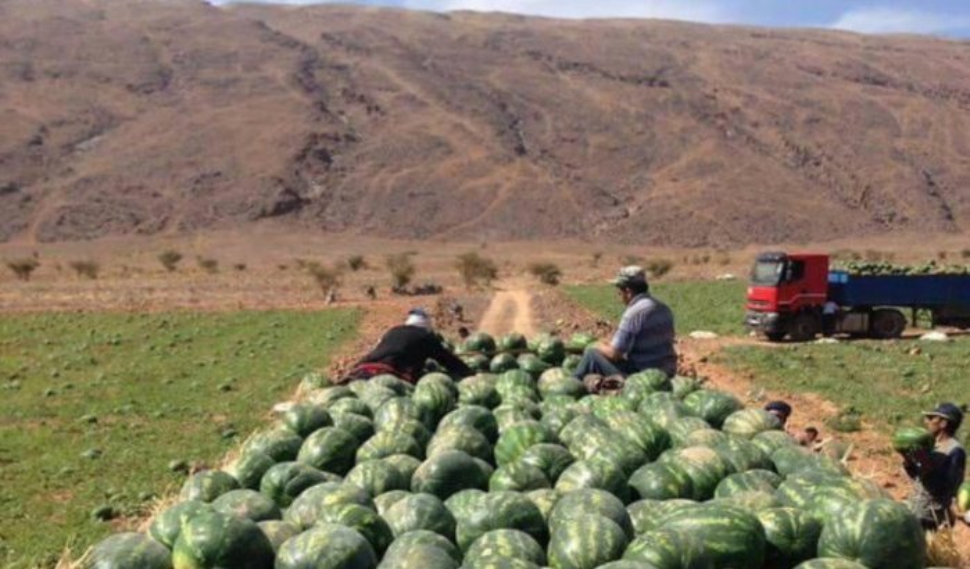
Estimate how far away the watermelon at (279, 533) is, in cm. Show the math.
Edges: (272, 547), (300, 529)
True size ≈ 20.5 cm
Size in pixels = √((300 - 272)² + (547 - 529)²) = 33 px
Focal length ≈ 1000 px
Depth = focal length × true size / size in pixels = 1000 × 20.5 / 33 = 621.2 cm
